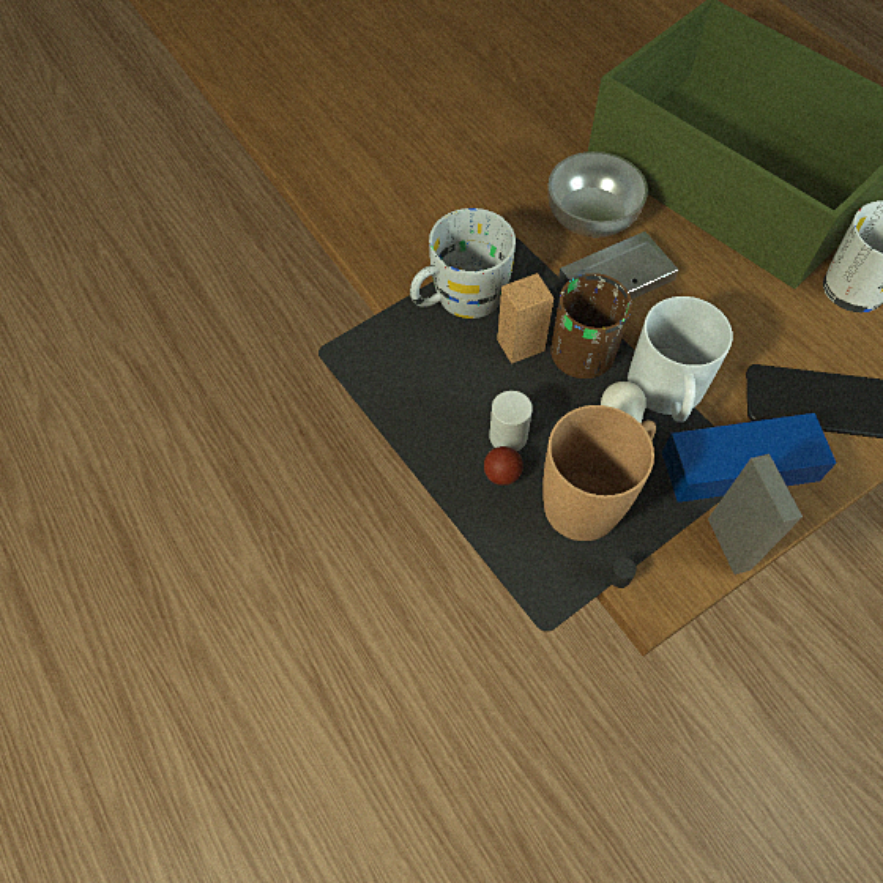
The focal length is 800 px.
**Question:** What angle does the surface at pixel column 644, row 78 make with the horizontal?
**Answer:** Approx. 90 deg

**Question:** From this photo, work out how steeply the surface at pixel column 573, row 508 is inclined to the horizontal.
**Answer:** Approx. 88 deg

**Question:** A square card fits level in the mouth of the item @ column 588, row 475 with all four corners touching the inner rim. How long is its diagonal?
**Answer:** Approx. 8.8 cm

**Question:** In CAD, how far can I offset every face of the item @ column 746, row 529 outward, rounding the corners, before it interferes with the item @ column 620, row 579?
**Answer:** Approx. 9.7 cm

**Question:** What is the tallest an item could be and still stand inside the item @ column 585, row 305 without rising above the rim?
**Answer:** Approx. 8.4 cm

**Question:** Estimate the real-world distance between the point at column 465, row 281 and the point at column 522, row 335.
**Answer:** Approx. 8.4 cm

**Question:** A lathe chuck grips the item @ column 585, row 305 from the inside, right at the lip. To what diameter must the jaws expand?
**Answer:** Approx. 6.8 cm

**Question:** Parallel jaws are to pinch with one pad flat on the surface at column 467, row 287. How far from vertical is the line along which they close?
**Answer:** Approx. 88 deg

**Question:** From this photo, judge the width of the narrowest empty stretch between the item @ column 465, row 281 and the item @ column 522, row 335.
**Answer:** Approx. 2.8 cm

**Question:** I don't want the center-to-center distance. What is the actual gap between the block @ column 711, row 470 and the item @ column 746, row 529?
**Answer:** Approx. 1.9 cm

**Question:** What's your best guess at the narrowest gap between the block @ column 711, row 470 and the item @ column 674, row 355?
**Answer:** Approx. 1.2 cm

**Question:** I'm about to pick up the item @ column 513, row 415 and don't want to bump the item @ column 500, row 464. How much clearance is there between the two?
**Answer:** Approx. 0.6 cm

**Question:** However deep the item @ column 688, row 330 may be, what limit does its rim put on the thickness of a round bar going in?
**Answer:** Approx. 8.3 cm

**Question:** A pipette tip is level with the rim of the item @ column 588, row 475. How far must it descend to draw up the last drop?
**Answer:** Approx. 11.9 cm

